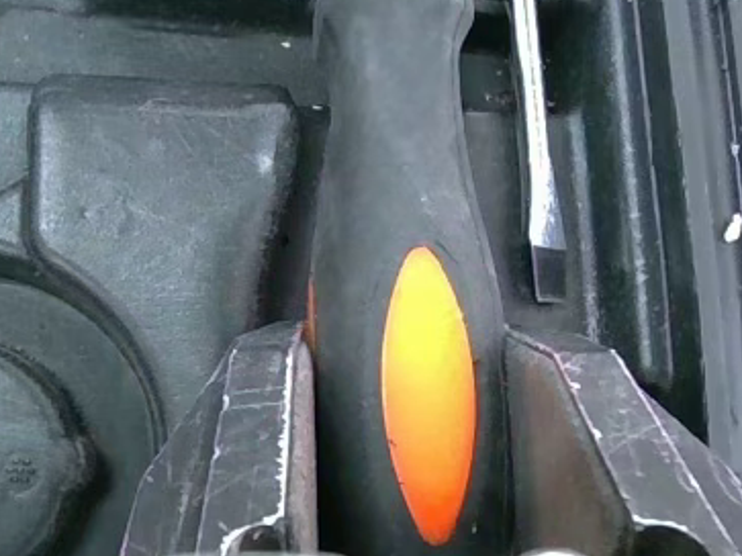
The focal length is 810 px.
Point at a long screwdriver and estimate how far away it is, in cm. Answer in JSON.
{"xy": [405, 319], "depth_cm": 9.5}
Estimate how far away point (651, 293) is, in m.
0.120
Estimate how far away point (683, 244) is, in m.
0.118
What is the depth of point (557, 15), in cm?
12.8
